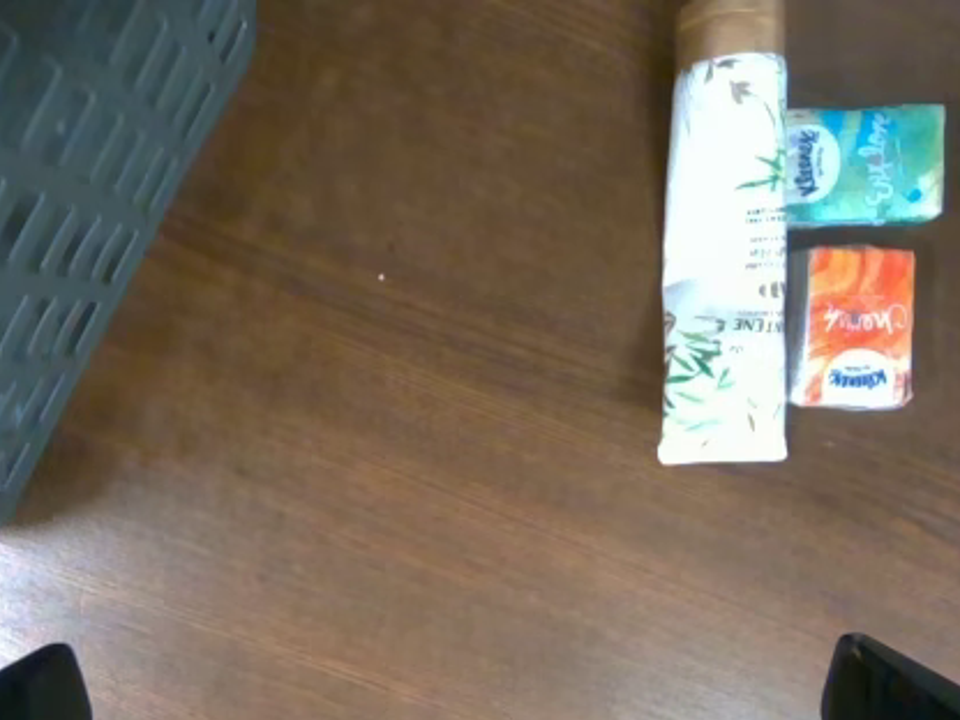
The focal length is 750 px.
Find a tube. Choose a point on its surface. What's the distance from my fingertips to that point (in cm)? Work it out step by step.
Where the fingertips would meet: at (454, 682), depth ≈ 9.5 cm
Tube: at (728, 148), depth ≈ 32.8 cm
Forward = object depth - fingertip depth = 32.8 - 9.5 = 23.3 cm
Right of the fingertips ≈ 11.8 cm
Down from the fingertips ≈ -15.2 cm
Straight-line distance = √(forward² + right² + down²) = √(23.3² + 11.8² + (-15.2)²) = 30.2 cm
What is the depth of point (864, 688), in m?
0.086
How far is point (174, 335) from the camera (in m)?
0.377
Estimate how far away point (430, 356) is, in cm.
37.7
